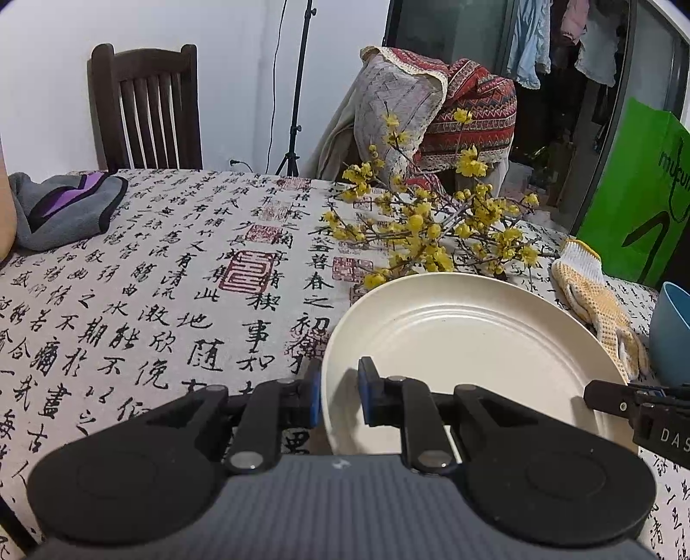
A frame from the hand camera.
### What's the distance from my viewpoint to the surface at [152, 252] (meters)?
about 0.253 m

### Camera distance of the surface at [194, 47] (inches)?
about 26.0 in

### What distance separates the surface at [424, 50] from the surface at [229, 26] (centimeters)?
about 105.8 cm

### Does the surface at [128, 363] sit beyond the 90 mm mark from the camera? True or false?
true

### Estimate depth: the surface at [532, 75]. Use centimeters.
about 170.9 cm

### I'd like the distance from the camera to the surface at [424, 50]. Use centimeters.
about 138.2 cm

